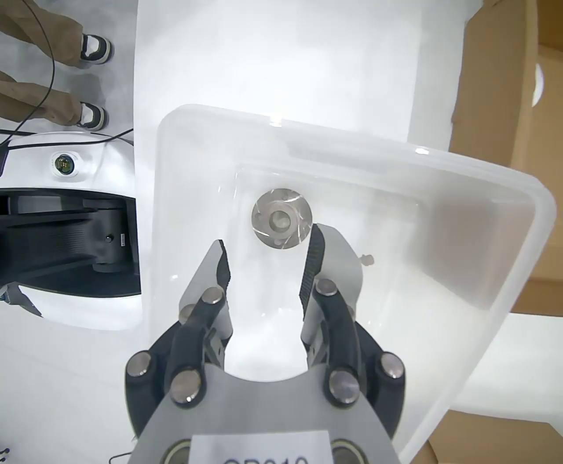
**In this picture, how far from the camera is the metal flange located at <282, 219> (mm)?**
The camera is 195 mm from the metal flange located at <282, 219>.

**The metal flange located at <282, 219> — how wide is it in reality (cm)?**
It's about 6 cm across.

